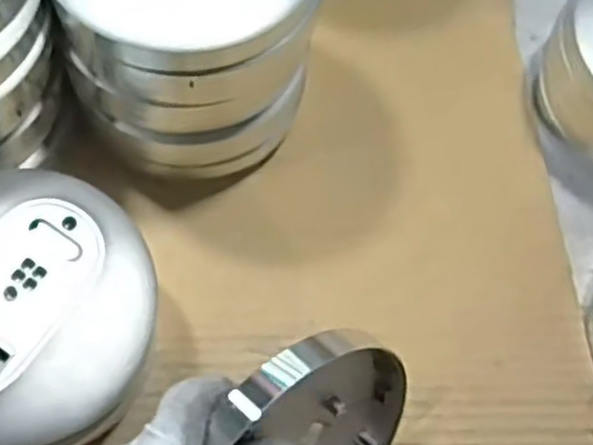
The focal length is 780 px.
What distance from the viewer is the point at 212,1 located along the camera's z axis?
355 millimetres

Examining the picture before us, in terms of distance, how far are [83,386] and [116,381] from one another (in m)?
0.02

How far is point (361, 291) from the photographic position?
1.460 feet

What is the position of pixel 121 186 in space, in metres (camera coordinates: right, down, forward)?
(-0.104, -0.021, 0.452)

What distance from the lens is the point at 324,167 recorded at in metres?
0.47

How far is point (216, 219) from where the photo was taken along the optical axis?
45.1cm

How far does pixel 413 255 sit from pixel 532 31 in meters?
0.19

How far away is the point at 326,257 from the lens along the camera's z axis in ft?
1.48

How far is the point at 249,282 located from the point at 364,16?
7.76 inches

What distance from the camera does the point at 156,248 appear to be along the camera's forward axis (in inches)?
17.18

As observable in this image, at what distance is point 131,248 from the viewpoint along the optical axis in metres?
0.37

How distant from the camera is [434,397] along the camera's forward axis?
432 millimetres

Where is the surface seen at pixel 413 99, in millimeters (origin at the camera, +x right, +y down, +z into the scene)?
(69, -76, 497)

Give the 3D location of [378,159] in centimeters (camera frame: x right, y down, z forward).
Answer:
(4.6, -3.8, 48.0)

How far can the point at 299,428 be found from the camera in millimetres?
372

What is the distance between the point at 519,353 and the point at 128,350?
21.5cm
